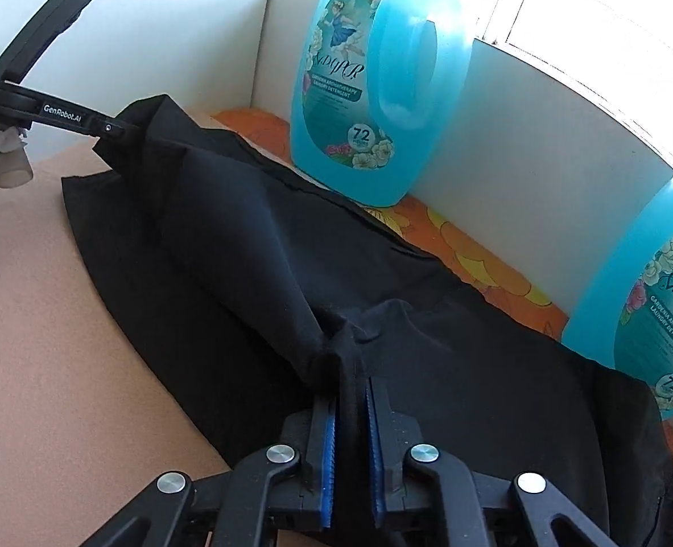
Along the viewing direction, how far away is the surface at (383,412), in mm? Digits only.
94
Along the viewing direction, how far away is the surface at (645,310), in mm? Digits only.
168
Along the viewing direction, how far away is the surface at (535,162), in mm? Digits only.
246
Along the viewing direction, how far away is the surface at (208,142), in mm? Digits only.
272
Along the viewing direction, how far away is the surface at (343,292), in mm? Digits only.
185
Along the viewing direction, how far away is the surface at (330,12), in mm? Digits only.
232
